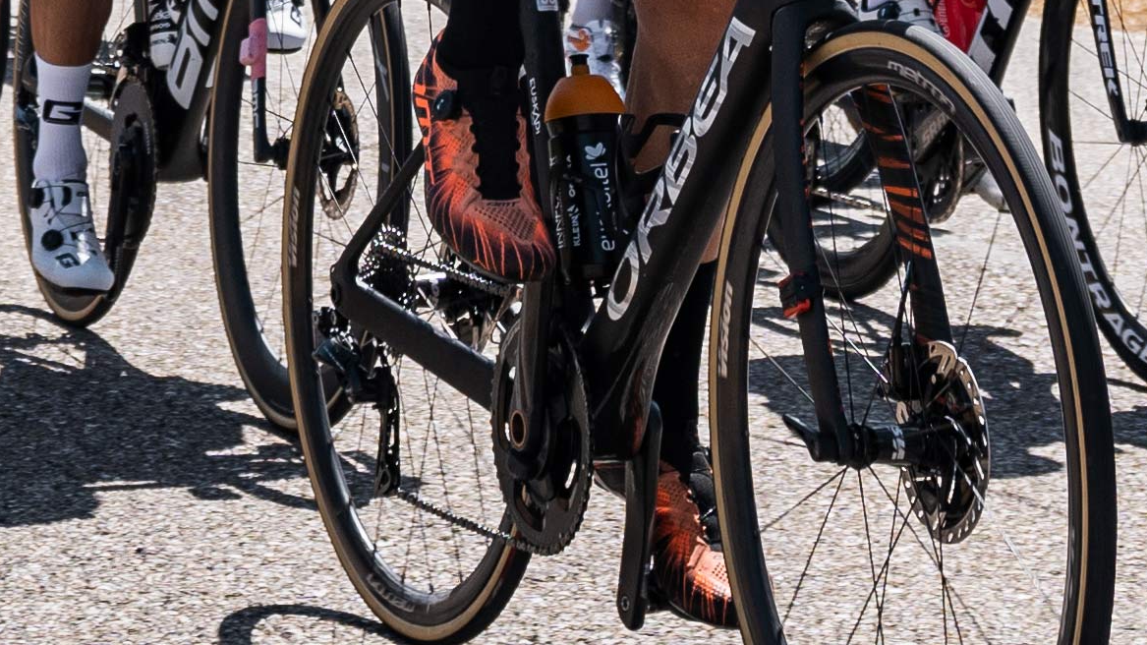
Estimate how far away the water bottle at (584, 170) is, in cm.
576.9
